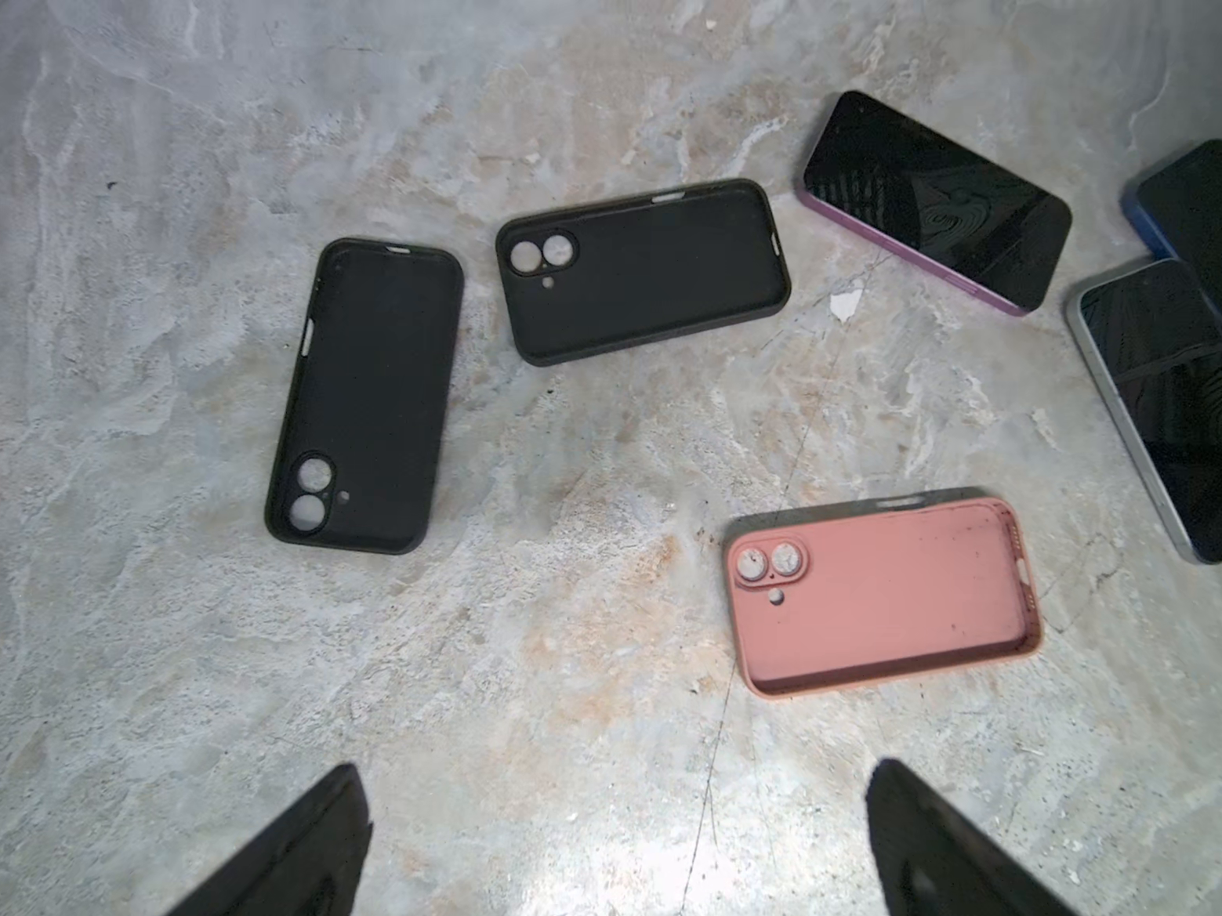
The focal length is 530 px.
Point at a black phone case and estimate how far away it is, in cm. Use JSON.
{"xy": [679, 266], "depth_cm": 28.6}
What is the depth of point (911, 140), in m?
0.297
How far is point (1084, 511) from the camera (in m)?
0.276
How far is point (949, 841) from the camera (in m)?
0.072
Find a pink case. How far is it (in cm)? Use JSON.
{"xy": [909, 589], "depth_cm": 26.4}
